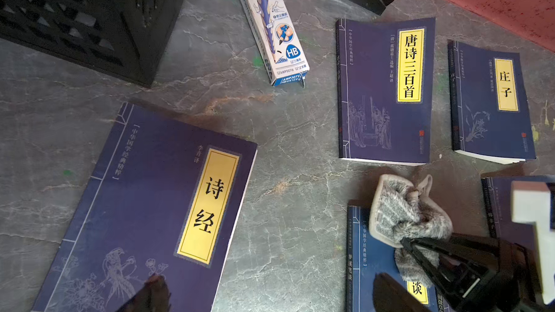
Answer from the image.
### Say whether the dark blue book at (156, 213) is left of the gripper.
Yes

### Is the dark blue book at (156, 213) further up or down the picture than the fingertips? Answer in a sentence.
In the picture, the dark blue book at (156, 213) appears further up.

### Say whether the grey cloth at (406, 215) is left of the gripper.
No

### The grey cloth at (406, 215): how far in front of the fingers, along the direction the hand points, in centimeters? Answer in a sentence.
Along where the gripper points, the separation between its tips and the grey cloth at (406, 215) is 13.1 centimeters.

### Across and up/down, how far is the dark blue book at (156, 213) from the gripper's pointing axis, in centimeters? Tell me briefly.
It's 9.8 centimeters to the left and 2.7 centimeters down.

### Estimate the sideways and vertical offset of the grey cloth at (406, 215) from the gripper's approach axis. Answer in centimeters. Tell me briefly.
It's 15.9 centimeters to the right and 7.0 centimeters down.

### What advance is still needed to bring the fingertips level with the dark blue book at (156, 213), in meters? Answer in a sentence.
Measured along the approach axis, the fingertips are short of the dark blue book at (156, 213) by 0.081 meters.

